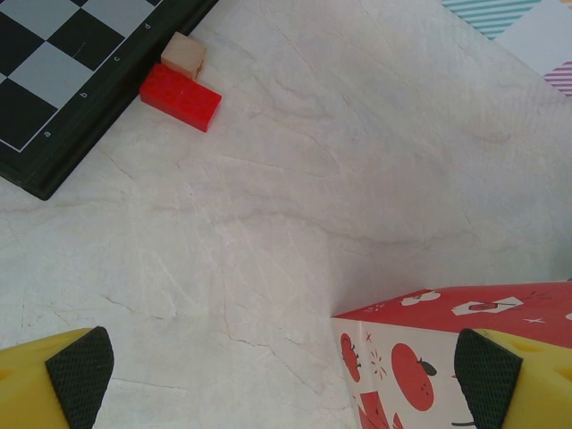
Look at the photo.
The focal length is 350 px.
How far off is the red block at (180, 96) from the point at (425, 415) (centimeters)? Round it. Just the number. 30
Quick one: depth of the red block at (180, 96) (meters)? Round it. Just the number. 0.30
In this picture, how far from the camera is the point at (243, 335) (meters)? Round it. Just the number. 0.29
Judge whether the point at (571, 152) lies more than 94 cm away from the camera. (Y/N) N
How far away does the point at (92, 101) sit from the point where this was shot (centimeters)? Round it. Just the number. 26
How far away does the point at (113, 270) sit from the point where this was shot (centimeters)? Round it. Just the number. 28
